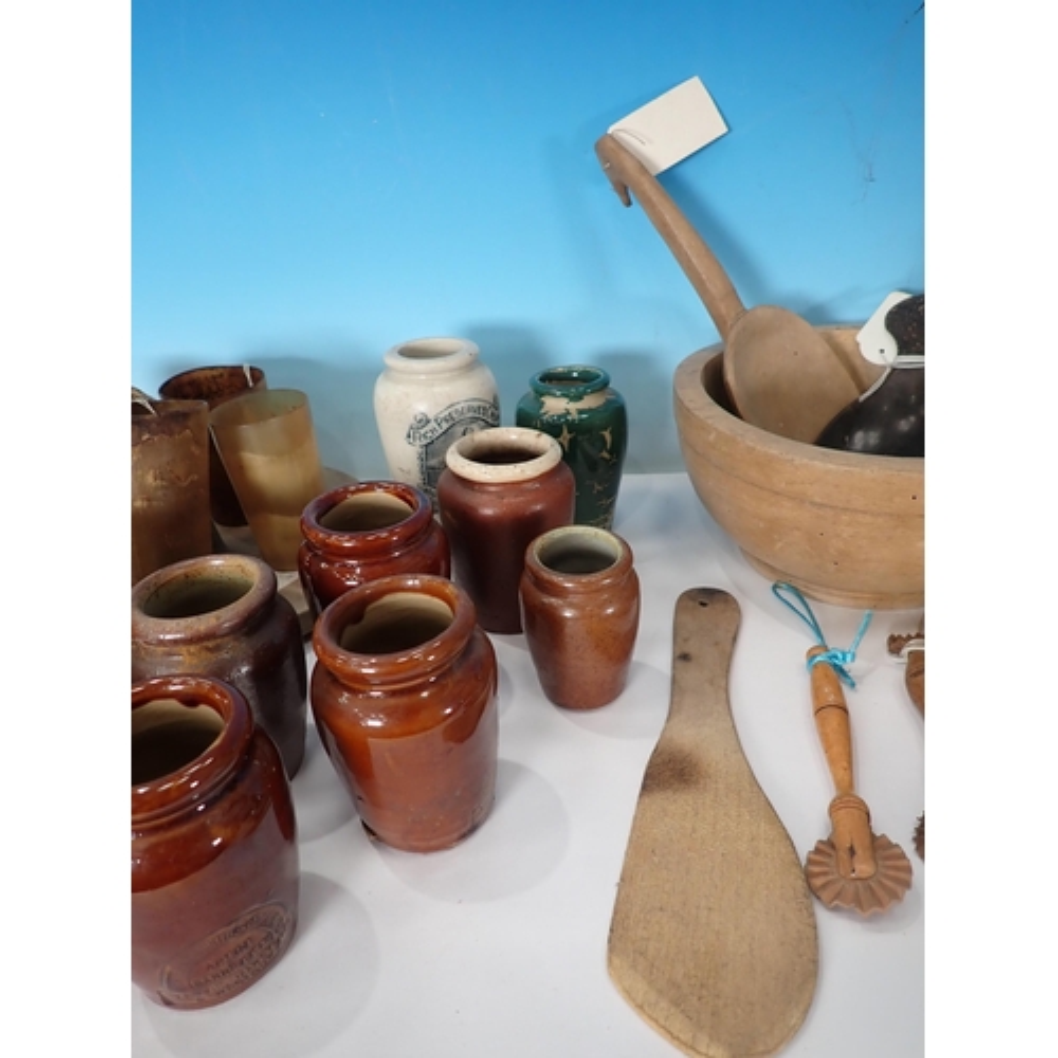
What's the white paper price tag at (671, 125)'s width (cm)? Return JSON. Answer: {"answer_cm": 3.8}
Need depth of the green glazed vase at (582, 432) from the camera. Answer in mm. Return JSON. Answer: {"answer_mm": 633}
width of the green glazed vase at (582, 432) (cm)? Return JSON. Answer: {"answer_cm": 6.1}
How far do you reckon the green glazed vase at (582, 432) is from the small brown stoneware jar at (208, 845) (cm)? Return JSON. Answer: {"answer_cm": 32.0}
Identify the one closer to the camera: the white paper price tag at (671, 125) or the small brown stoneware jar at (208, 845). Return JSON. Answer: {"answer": "small brown stoneware jar"}
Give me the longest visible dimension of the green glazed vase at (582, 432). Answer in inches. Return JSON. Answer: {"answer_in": 3.6}
